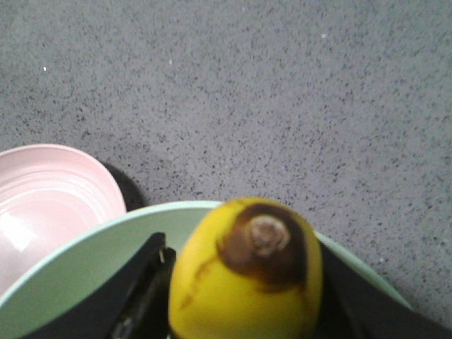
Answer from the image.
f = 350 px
Is the banana less than 9 cm from the gripper's fingertips? (Y/N)
Y.

Tell me the gap between the fingertips and the bowl at <58, 192>. I need it in centimeters. Leave out the unit.
22.2

